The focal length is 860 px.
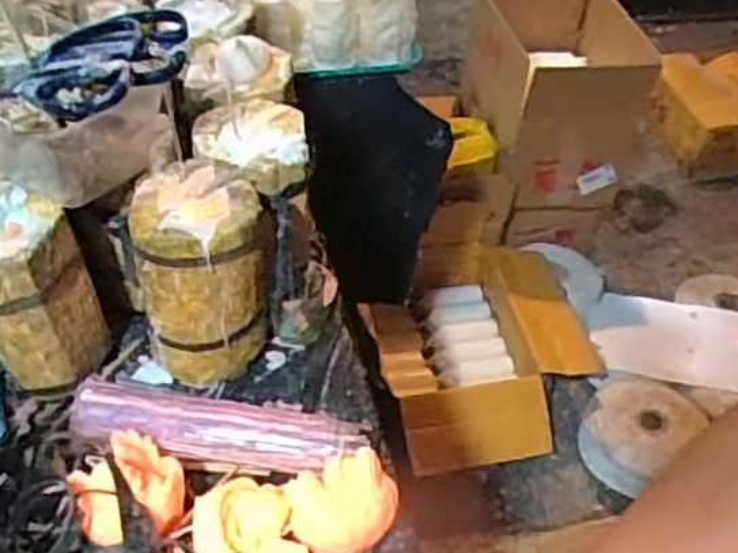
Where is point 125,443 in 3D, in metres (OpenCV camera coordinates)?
(-0.168, 0.115, 0.594)

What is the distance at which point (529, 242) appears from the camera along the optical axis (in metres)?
1.739

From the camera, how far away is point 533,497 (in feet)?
4.719

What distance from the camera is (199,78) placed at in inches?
28.44

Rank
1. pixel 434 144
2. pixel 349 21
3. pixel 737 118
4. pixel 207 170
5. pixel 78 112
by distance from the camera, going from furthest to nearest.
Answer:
pixel 737 118 > pixel 434 144 > pixel 349 21 > pixel 207 170 > pixel 78 112

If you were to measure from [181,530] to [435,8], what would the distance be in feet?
7.823

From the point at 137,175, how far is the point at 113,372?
0.169 meters

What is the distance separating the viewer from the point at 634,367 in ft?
5.018

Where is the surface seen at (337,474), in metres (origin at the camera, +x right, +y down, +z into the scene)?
(-0.021, 0.132, 0.574)

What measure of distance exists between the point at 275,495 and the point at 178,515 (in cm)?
6.4

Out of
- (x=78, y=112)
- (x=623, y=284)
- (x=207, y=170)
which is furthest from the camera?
(x=623, y=284)

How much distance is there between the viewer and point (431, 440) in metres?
1.355

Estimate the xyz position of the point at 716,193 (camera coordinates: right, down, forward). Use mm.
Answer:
(831, -198, 2054)

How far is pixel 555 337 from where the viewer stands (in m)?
1.489

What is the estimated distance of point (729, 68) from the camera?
2253 millimetres

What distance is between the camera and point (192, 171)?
62.7 centimetres

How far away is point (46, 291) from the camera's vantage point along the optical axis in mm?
591

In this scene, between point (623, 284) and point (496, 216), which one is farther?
point (623, 284)

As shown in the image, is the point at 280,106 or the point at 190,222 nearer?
the point at 190,222

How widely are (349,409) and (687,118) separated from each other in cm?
171.6

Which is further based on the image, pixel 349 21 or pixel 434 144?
pixel 434 144

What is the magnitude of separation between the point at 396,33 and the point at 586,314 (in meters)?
0.754

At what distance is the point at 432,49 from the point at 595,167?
962mm
